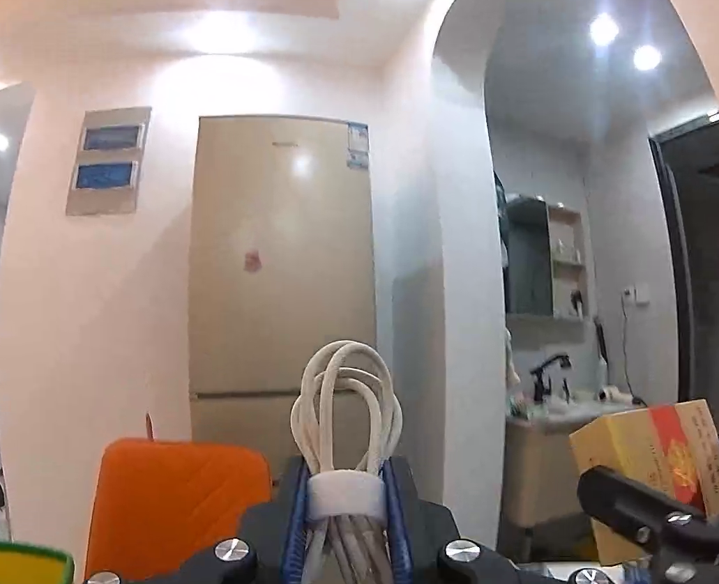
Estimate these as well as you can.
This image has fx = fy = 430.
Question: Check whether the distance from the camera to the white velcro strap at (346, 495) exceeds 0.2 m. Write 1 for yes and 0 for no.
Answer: 0

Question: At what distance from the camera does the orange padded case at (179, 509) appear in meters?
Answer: 0.62 m.

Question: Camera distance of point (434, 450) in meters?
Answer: 1.38 m.

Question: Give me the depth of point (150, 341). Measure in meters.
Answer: 1.50 m.

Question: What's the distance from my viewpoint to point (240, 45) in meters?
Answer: 1.74 m.

